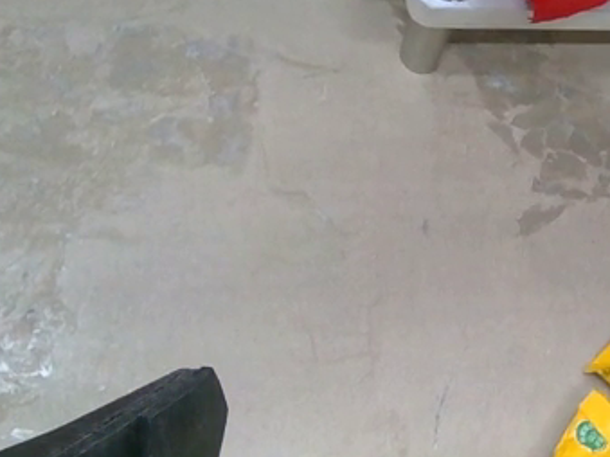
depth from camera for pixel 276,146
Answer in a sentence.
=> Relative to the camera, pixel 276,146 sits at a depth of 0.413 m.
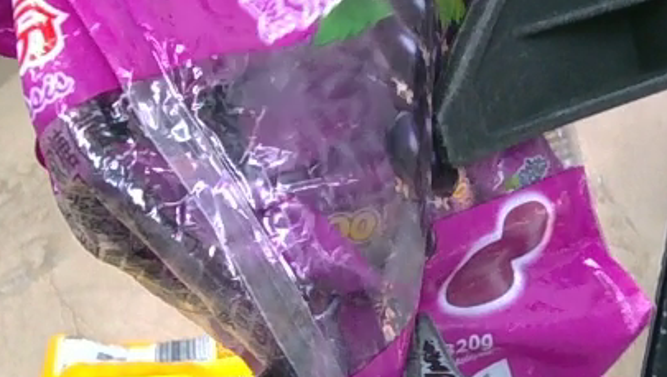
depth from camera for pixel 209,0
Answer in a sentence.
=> Relative to the camera, pixel 209,0 sits at a depth of 0.118 m.
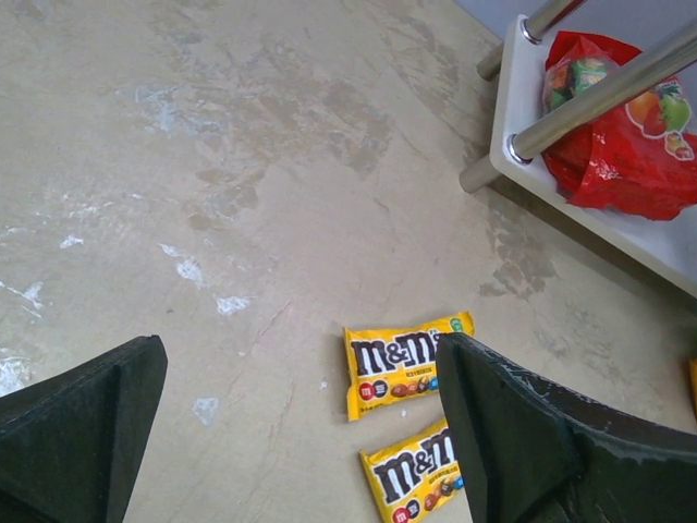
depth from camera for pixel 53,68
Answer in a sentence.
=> Relative to the camera, pixel 53,68 sits at a depth of 0.306 m.
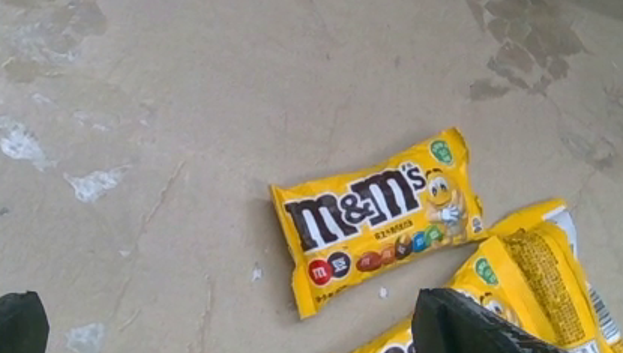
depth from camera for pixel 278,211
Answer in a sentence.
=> Relative to the camera, pixel 278,211 sits at a depth of 0.308 m.
